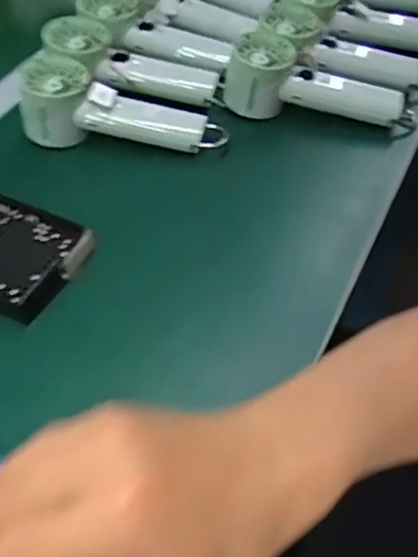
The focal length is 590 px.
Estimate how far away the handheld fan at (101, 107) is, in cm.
56.0
